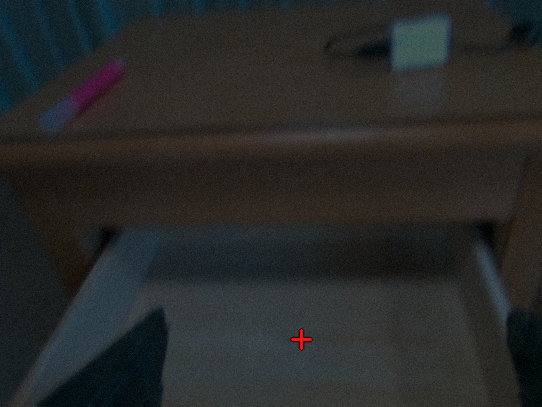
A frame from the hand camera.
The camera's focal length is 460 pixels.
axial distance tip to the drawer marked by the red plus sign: 23cm
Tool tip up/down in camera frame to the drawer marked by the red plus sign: Down
